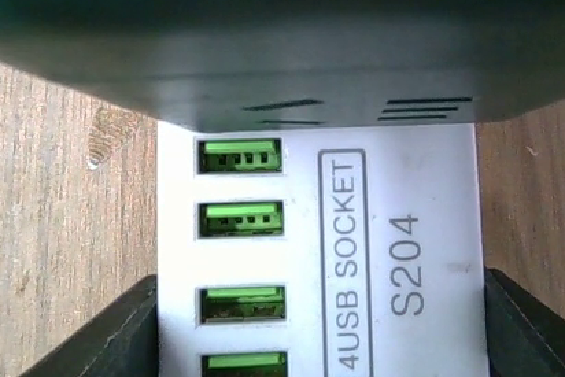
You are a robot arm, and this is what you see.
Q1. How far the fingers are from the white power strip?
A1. 17 millimetres

